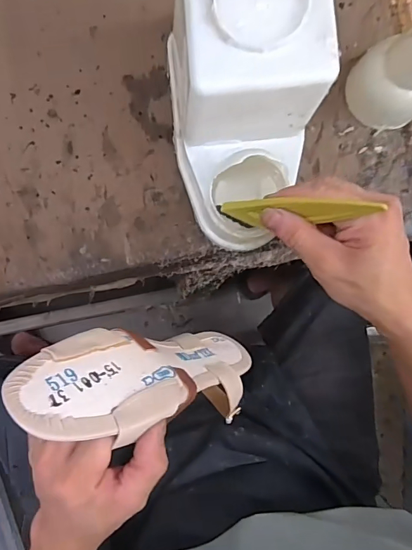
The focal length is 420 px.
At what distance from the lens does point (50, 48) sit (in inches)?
16.31

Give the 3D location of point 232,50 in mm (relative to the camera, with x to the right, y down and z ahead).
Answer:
(14, -145, 308)

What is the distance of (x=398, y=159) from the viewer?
436 millimetres

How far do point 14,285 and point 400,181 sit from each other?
372 mm

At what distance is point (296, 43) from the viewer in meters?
0.312

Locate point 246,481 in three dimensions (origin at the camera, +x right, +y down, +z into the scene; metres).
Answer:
(0.041, 0.213, 0.417)

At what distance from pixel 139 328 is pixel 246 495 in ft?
2.311

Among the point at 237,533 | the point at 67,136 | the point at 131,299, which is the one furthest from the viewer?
the point at 131,299

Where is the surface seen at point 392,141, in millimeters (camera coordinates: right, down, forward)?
(166, -116, 436)

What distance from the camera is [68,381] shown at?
0.251 metres

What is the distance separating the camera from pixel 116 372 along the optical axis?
0.269 m

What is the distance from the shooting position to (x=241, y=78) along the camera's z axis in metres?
0.310

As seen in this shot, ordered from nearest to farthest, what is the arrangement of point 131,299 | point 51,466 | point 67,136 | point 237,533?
1. point 51,466
2. point 237,533
3. point 67,136
4. point 131,299

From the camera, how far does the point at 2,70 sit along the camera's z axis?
40.6 cm

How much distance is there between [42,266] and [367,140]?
0.322 meters

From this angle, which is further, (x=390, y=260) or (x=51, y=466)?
(x=390, y=260)

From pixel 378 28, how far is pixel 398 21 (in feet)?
0.061

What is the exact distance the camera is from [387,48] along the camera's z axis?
1.308 feet

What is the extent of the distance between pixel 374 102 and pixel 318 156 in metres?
0.061

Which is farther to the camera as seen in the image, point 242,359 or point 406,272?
point 242,359

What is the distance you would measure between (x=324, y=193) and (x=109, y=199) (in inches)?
7.66

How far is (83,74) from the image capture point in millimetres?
415

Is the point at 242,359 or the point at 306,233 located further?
the point at 242,359
